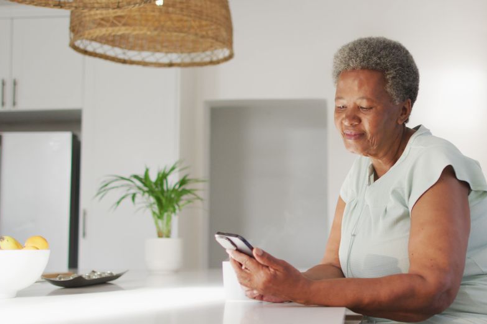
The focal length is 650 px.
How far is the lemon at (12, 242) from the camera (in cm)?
143.9
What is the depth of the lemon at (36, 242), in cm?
148.5
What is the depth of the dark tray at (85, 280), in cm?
175.7
